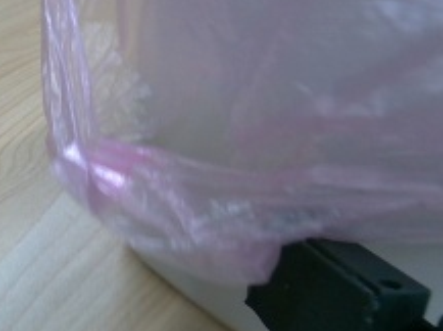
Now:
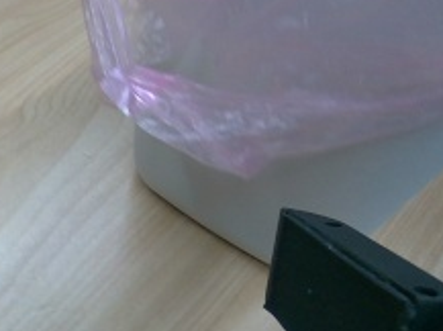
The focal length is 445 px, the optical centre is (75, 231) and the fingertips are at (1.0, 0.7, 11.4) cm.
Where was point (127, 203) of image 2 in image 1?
[116, 277]
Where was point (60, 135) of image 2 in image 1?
[40, 191]
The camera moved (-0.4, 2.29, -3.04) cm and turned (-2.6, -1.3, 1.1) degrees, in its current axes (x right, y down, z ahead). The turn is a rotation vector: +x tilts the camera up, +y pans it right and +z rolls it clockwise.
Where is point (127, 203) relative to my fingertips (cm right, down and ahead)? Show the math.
In image 1: (116, 277)
Lens distortion: small
With the camera's turn undone = (116, 277) rotated by (2.6, 1.3, -1.1) degrees = (127, 256)
Shift in y = 256 − 203 = 53 px
Pixels from centre = 256 − 231 = 25 px
Depth = (focal length × move down − pixels from centre × move ahead) ÷ shift = (445 × 2.29 − 25 × (-3.04)) ÷ 53 = (1019.05 − (-76)) ÷ 53 = 1095.05 ÷ 53 = 20.7 cm
Right of the camera = (x − centre x) × depth ÷ focal length = (127 − 75) × 20.7 ÷ 445 = 2.4 cm
Down from the camera = (y − centre y) × depth ÷ focal length = (203 − 231) × 20.7 ÷ 445 = -1.3 cm
From the fingertips = (right, down, depth) − fingertips = (2.4, -1.3, 20.7) − (1.0, 0.7, 11.4) = (1.4, -2.0, 9.3) cm
Would the fingertips close on that exact spot? no
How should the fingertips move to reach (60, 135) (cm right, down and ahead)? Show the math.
In image 1: (40, 191)
Lens distortion: small
With the camera's turn undone = (40, 191) rotated by (2.6, 1.3, -1.1) degrees = (49, 171)
Shift in y = 171 − 135 = 36 px
Pixels from centre = 171 − 231 = -60 px
Depth = (focal length × move down − pixels from centre × move ahead) ÷ shift = (445 × 2.29 − (-60) × (-3.04)) ÷ 36 = (1019.05 − 182.4) ÷ 36 = 836.65 ÷ 36 = 23.2 cm
Right of the camera = (x − centre x) × depth ÷ focal length = (60 − 75) × 23.2 ÷ 445 = -0.8 cm
Down from the camera = (y − centre y) × depth ÷ focal length = (135 − 231) × 23.2 ÷ 445 = -5.0 cm
From the fingertips = (right, down, depth) − fingertips = (-0.8, -5.0, 23.2) − (1.0, 0.7, 11.4) = (-1.8, -5.7, 11.8) cm
Would the fingertips close on that exact spot? no
